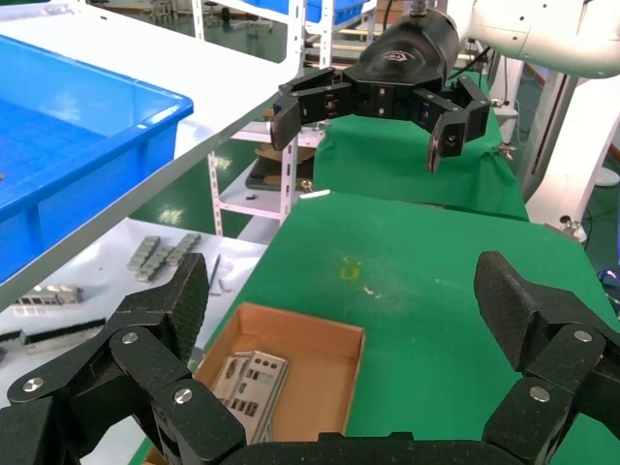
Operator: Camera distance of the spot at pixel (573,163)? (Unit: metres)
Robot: 1.729 m
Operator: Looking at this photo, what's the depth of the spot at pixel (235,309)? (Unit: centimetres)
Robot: 60.3 cm
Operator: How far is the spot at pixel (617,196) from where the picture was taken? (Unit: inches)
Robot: 116.7 in
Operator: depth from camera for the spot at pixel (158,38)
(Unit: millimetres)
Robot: 785 mm
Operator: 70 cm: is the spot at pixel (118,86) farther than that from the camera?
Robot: no
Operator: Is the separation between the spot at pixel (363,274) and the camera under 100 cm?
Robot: yes
